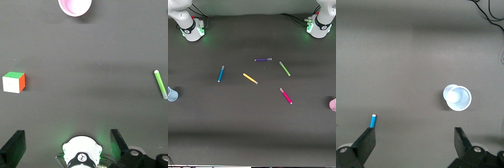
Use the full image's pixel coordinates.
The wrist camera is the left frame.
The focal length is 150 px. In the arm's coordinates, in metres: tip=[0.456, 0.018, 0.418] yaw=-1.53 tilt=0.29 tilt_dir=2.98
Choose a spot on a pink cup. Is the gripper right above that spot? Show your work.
Pink cup: pixel (74, 1)
Where the gripper would land: (81, 57)
Error right in the image ≈ -0.018 m
Error up in the image ≈ 0.182 m
Image right, in the arm's axes = (cos(yaw), sin(yaw)) = (cos(-1.53), sin(-1.53)) = (0.041, -0.999)
Image up, in the arm's axes = (-sin(yaw), cos(yaw)) = (0.999, 0.041)
Move = error right * image right + error up * image up = -0.018 * (0.041, -0.999) + 0.182 * (0.999, 0.041) = (0.181, 0.025) m
New position = tip + move = (0.456, 0.018) + (0.181, 0.025) = (0.637, 0.043) m
Distance to move = sqrt(0.181^2 + 0.025^2) = 0.183 m
Lined up (within 0.02 m)? 0.183 >= 0.02, so no
